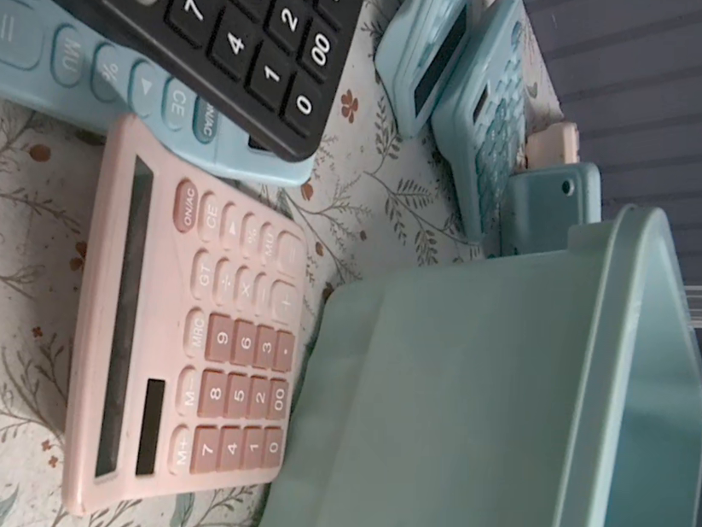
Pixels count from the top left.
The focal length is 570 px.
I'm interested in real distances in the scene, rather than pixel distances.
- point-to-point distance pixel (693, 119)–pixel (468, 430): 55.2 cm
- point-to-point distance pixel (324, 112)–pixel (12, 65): 11.2 cm
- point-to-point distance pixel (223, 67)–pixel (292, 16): 3.7 cm
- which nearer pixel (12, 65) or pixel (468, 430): pixel (12, 65)
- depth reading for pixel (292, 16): 21.5 cm
